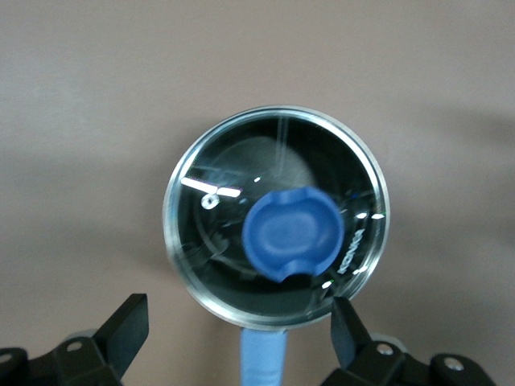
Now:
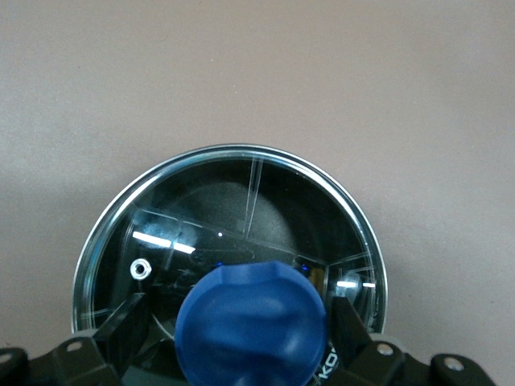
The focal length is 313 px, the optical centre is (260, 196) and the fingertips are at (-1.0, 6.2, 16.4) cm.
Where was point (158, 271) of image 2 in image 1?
[222, 202]
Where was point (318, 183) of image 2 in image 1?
[334, 134]
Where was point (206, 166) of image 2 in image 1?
[244, 125]
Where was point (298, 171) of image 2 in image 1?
[317, 125]
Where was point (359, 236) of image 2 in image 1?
[368, 175]
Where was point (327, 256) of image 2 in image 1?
[343, 193]
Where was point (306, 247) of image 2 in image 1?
[326, 186]
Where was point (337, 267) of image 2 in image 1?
[351, 201]
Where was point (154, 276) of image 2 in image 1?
[220, 205]
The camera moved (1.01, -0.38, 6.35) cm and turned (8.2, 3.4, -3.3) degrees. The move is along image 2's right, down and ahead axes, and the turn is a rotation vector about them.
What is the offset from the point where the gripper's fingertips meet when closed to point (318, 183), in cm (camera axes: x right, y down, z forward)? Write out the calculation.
In image 1: (334, 134)
Lens distortion: small
With the camera's turn undone = (334, 134) rotated by (-8.2, -3.4, 3.3) degrees = (316, 184)
Disparity in x = 316 - 318 = -2 px, too small to triangulate
Depth ≈ 18.2 cm
Right of the camera = (x - centre x) · depth / focal length = (318 - 260) · 18.2 / 313 = 3.4 cm
Down from the camera = (y - centre y) · depth / focal length = (183 - 196) · 18.2 / 313 = -0.8 cm
Offset = (right, down, depth) - fingertips = (3.4, -0.8, 18.2) - (-1.0, 6.2, 16.4) = (4.4, -7.0, 1.8) cm
Would the fingertips close on that exact spot? no
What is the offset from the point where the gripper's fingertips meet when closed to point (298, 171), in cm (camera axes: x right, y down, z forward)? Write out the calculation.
In image 1: (317, 125)
Lens distortion: small
With the camera's turn undone = (317, 125) rotated by (-8.2, -3.4, 3.3) degrees = (300, 174)
Disparity in y = 174 - 171 = 3 px, too small to triangulate
Depth ≈ 18.2 cm
Right of the camera = (x - centre x) · depth / focal length = (298 - 260) · 18.2 / 313 = 2.2 cm
Down from the camera = (y - centre y) · depth / focal length = (171 - 196) · 18.2 / 313 = -1.5 cm
Offset = (right, down, depth) - fingertips = (2.2, -1.5, 18.2) - (-1.0, 6.2, 16.4) = (3.2, -7.7, 1.8) cm
Would the fingertips close on that exact spot? no
